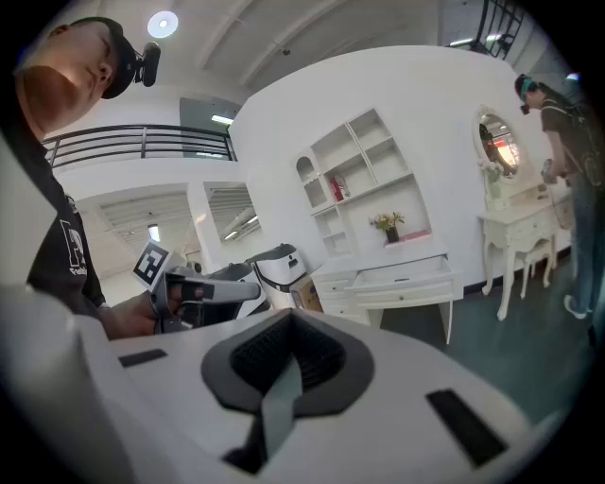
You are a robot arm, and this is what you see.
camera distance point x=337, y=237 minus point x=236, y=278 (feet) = 1.7
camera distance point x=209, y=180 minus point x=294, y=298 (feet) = 1.8
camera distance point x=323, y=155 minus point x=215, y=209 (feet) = -5.9
